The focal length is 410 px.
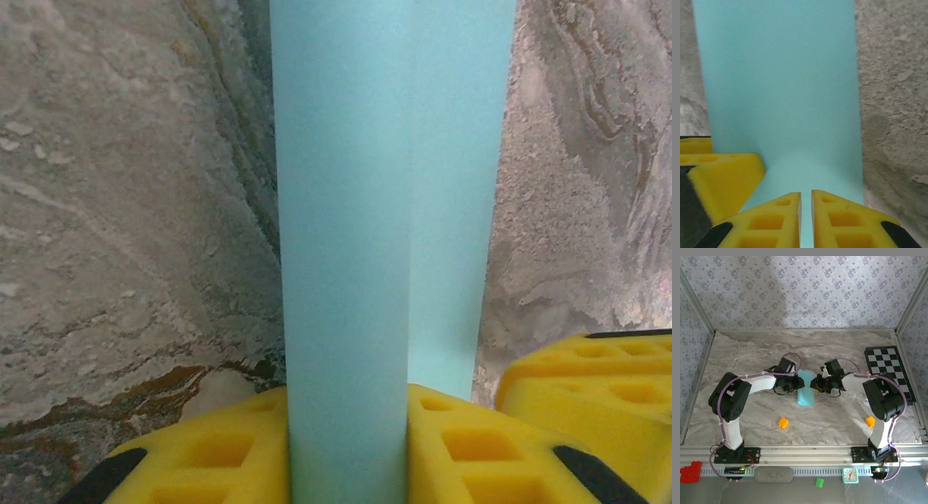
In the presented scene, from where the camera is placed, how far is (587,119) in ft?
0.489

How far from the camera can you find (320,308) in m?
0.061

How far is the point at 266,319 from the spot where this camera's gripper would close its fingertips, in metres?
0.027

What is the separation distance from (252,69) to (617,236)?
17.7cm

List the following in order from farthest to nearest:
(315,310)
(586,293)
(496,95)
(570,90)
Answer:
(586,293)
(570,90)
(496,95)
(315,310)

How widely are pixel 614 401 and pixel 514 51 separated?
9.7 centimetres

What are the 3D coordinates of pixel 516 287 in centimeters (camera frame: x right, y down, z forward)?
(6.3, 1.3, 14.6)

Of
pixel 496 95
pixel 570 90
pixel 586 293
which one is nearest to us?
pixel 496 95

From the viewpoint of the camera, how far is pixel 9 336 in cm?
6.7

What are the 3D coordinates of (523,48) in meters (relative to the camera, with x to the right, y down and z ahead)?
(0.054, -0.061, 0.121)

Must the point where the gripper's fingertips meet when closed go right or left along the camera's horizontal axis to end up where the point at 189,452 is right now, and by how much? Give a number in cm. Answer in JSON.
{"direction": "left", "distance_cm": 2.6}

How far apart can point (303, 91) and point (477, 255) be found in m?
0.086

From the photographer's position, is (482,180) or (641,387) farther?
(482,180)

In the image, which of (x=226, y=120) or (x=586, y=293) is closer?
(x=226, y=120)

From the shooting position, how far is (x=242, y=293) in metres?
0.089

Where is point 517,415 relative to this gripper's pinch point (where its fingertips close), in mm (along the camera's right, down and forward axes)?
(44, 7, 12)

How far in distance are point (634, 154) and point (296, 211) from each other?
0.179 m

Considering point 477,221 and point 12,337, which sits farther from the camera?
point 477,221

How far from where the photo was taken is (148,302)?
0.078 meters

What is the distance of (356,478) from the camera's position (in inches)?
2.62

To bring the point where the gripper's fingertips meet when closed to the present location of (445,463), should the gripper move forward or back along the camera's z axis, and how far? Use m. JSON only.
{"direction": "back", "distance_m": 0.034}

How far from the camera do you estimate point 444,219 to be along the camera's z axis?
108 mm

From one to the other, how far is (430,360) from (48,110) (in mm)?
106

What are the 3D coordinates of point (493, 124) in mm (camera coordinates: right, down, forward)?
(43, -37, 117)

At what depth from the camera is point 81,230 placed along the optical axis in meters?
0.070

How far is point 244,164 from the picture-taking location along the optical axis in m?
0.083

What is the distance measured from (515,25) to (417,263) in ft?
0.249
